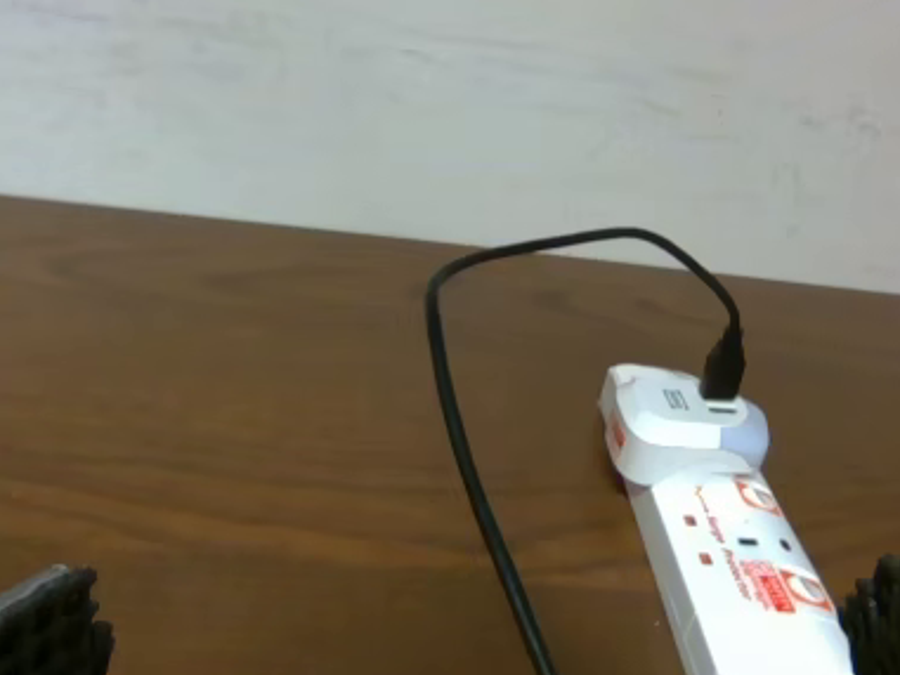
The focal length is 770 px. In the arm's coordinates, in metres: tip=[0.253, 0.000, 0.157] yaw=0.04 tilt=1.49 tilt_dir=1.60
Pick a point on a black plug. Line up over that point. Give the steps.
Black plug: pixel (726, 392)
Going straight down, the gripper lands: below the picture
Error right in the picture: about 0.139 m
Error up in the picture: about 0.251 m
Picture right, in the arm's axes = (cos(yaw), sin(yaw)) = (cos(0.04), sin(0.04)) = (0.999, 0.040)
Picture up, in the arm's axes = (-sin(yaw), cos(yaw)) = (-0.040, 0.999)
Move = error right * picture right + error up * picture up = 0.139 * (0.999, 0.040) + 0.251 * (-0.040, 0.999) = (0.129, 0.256) m
Goal = tip + move = (0.253, 0.000) + (0.129, 0.256) = (0.382, 0.256) m
Length of the move = sqrt(0.129^2 + 0.256^2) = 0.287 m
Lined up before moving (within 0.02 m)? 0.287 >= 0.02, so no
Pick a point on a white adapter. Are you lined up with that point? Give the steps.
White adapter: pixel (761, 643)
Going straight down, the gripper lands: below the picture
Error right in the picture: about 0.127 m
Error up in the picture: about 0.131 m
Picture right, in the arm's axes = (cos(yaw), sin(yaw)) = (cos(0.04), sin(0.04)) = (0.999, 0.040)
Picture up, in the arm's axes = (-sin(yaw), cos(yaw)) = (-0.040, 0.999)
Move = error right * picture right + error up * picture up = 0.127 * (0.999, 0.040) + 0.131 * (-0.040, 0.999) = (0.122, 0.136) m
Goal = tip + move = (0.253, 0.000) + (0.122, 0.136) = (0.375, 0.136) m
Length of the move = sqrt(0.122^2 + 0.136^2) = 0.183 m
Lined up (within 0.02 m)? 0.183 >= 0.02, so no
